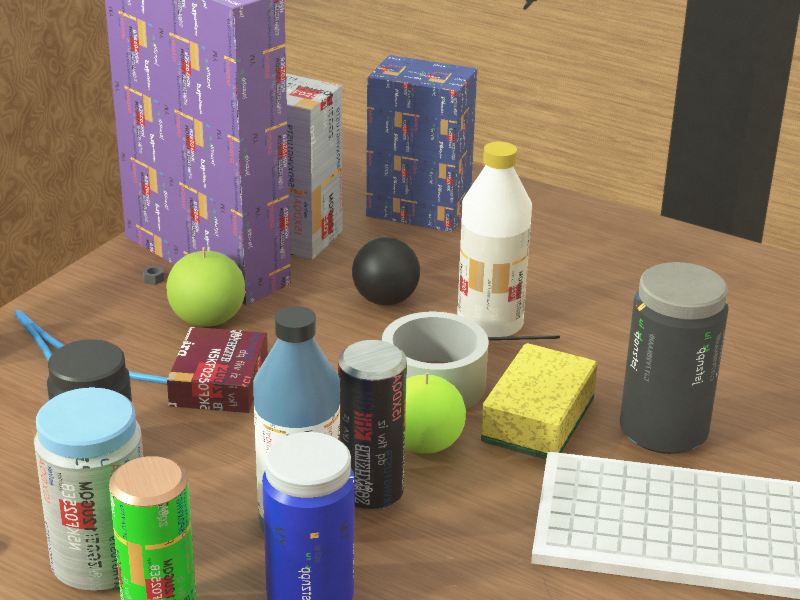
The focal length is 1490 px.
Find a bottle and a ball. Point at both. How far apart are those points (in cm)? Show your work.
Bottle: pixel (495, 245), depth ≈ 136.8 cm
Ball: pixel (386, 271), depth ≈ 142.4 cm
Difference across the image ≈ 10.3 cm
Depth difference = 142.4 - 136.8 = 5.6 cm
Distance = sqrt(difference across the image^2 + depth difference^2) = sqrt(10.3^2 + 5.6^2) = 11.7 cm
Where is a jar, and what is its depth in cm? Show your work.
Pixel: (673, 357)
Edges: (660, 452), (687, 263)
Size in the image = sqrt((687 - 660)^2 + (452 - 263)^2) = 191 px
Real size ≈ 16.2 cm
Distance from the camera = focal length * real size / size in the image = 1490 * 16.2 / 191 = 126.4 cm
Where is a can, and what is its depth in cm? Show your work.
Pixel: (374, 420)
Edges: (372, 340), (372, 509)
Size in the image = 509 - 340 = 169 px
Real size ≈ 13.9 cm
Distance from the camera = focal length * real size / size in the image = 1490 * 13.9 / 169 = 122.6 cm
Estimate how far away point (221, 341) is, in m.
1.353
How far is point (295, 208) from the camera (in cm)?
151.7
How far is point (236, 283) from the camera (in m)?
1.402
